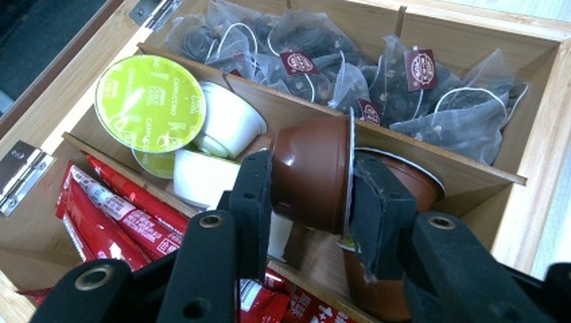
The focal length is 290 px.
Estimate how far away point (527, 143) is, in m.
0.111
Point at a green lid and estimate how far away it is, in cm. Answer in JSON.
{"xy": [150, 97], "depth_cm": 14.9}
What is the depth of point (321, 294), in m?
0.106
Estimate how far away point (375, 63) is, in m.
0.175
